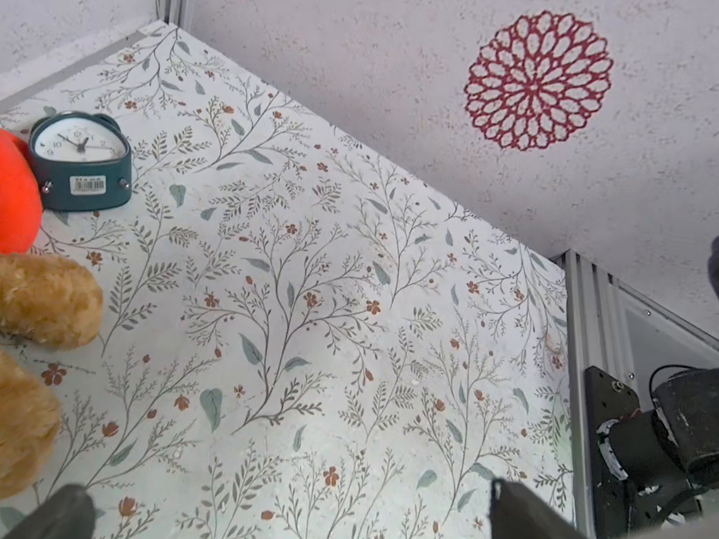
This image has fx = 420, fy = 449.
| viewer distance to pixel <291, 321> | 41.2 cm. |
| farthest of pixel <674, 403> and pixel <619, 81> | Pixel <619, 81>. |
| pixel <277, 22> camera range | 62.6 cm. |
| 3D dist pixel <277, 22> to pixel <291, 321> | 45.7 cm. |
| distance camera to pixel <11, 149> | 31.0 cm. |
